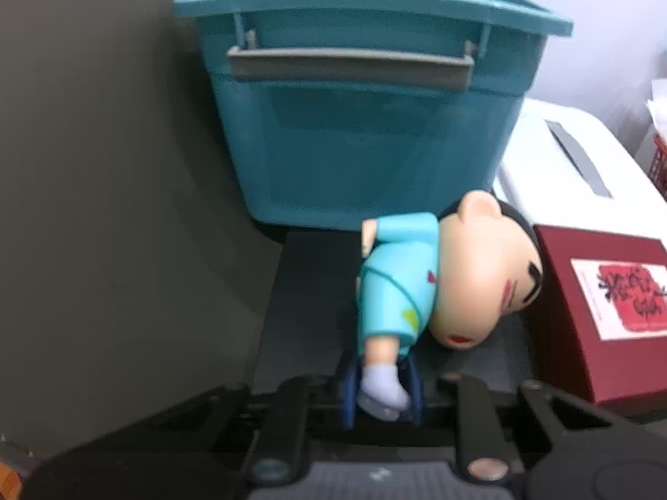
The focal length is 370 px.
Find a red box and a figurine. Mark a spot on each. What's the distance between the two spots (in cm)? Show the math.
Red box: pixel (614, 325), depth ≈ 15.3 cm
Figurine: pixel (453, 273), depth ≈ 14.0 cm
Offset in the image plane ≈ 9.0 cm
Depth offset = 15.3 - 14.0 = 1.3 cm
Total distance = √(offset in the image plane² + depth offset²) = √(9.0² + 1.3²) = 9.1 cm
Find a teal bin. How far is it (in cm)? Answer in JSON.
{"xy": [367, 93], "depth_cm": 15.5}
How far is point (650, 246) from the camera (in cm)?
19.5
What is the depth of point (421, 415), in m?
0.100
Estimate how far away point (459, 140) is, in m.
0.174
